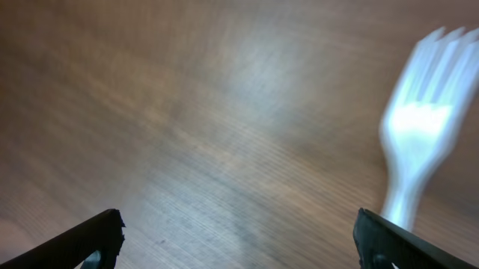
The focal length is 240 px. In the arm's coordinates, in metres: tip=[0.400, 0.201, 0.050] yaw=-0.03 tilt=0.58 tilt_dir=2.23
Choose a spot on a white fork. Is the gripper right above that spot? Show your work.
White fork: pixel (432, 94)
Going straight down, the gripper lands at: (276, 187)
Error right in the image ~ 0.078 m
Error up in the image ~ 0.054 m
Image right, in the arm's axes = (cos(yaw), sin(yaw)) = (cos(-0.03), sin(-0.03)) = (1.000, -0.030)
Image up, in the arm's axes = (-sin(yaw), cos(yaw)) = (0.030, 1.000)
Move = error right * image right + error up * image up = 0.078 * (1.000, -0.030) + 0.054 * (0.030, 1.000) = (0.080, 0.052) m
Goal = tip + move = (0.400, 0.201) + (0.080, 0.052) = (0.480, 0.253) m
Distance to move = sqrt(0.080**2 + 0.052**2) = 0.095 m
Lined up (within 0.02 m)? 0.095 >= 0.02, so no
